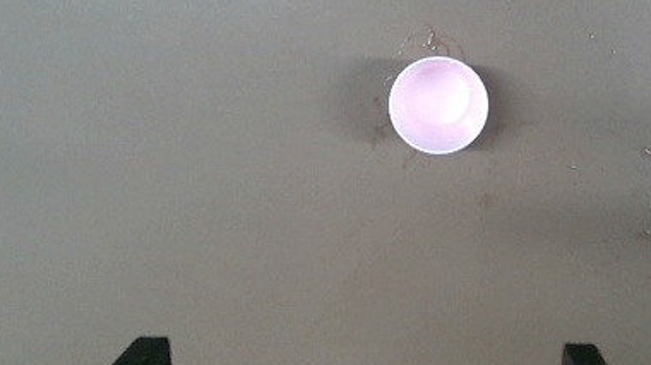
<question>Would the pink cup have to move rightward in the picture to reach its centre? Answer in JSON.</question>
<answer>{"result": "no"}</answer>
<question>Which image direction, right or left, takes a centred tool away from the pink cup? Answer in JSON.</question>
<answer>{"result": "left"}</answer>
